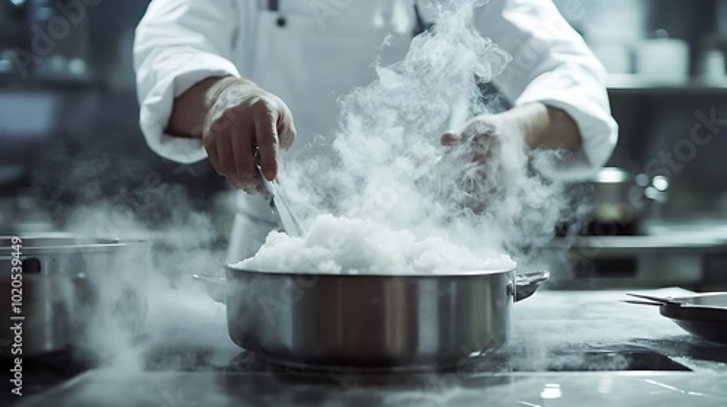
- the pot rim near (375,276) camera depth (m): 1.13
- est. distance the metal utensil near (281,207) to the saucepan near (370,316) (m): 0.30
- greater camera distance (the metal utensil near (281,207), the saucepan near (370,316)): metal utensil
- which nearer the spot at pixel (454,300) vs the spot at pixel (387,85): spot at pixel (454,300)
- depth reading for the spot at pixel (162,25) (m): 1.99
